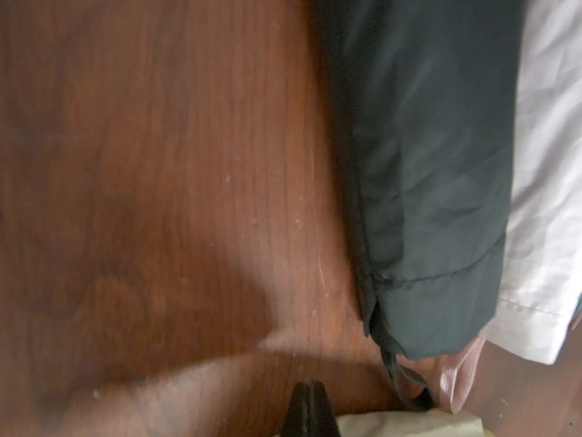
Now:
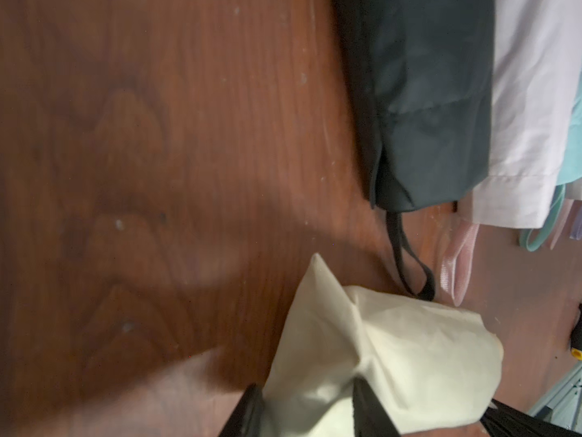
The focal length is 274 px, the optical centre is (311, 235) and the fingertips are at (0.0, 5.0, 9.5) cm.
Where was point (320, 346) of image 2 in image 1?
out of view
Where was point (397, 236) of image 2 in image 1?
[392, 366]
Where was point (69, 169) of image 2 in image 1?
[47, 357]
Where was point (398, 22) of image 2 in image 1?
[397, 205]
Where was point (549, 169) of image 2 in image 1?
[565, 309]
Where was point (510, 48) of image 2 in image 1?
[533, 180]
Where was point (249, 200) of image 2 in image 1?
[233, 347]
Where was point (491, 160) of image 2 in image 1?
[503, 284]
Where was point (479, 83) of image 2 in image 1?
[490, 241]
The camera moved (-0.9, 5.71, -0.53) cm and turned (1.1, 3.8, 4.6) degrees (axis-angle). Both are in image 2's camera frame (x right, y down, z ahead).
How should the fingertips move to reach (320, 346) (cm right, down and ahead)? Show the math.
In image 1: out of view, so can't triangulate
Depth ≈ 10.0 cm
Right of the camera ≈ 0.3 cm
Down from the camera ≈ 3.8 cm
From the fingertips = (right, down, depth) − fingertips = (0.3, 3.8, 10.0) − (0.0, 5.0, 9.5) = (0.3, -1.2, 0.5) cm
Would closing now pinch that exact spot? maybe
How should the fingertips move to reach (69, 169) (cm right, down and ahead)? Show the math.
In image 1: (47, 357)
Lens distortion: small
Corrected for the turn = (47, 357) rotated by (-1.1, -3.8, -4.6) degrees = (19, 395)
Shift in y = 395 − 169 = 226 px
Pixels from centre = 395 − 235 = 160 px
Depth = (focal length × move down − pixels from centre × move ahead) ÷ shift = (274 × 5.71 − 160 × (-0.53)) ÷ 226 = (1564.54 − (-84.8)) ÷ 226 = 1649.34 ÷ 226 = 7.3 cm
Right of the camera ≈ -6.4 cm
Down from the camera ≈ -1.6 cm
From the fingertips = (right, down, depth) − fingertips = (-6.4, -1.6, 7.3) − (0.0, 5.0, 9.5) = (-6.4, -6.6, -2.2) cm
Would closing now pinch that exact spot? no
